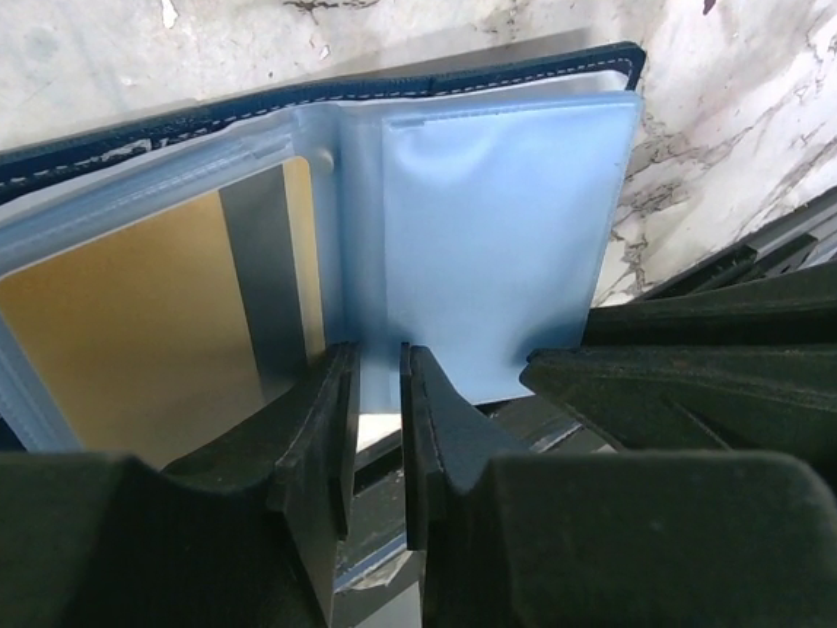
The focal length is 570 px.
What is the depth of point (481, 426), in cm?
9.0
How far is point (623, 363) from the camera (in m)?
0.14
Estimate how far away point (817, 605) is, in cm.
2.9
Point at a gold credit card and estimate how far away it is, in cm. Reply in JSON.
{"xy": [169, 325], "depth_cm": 10.3}
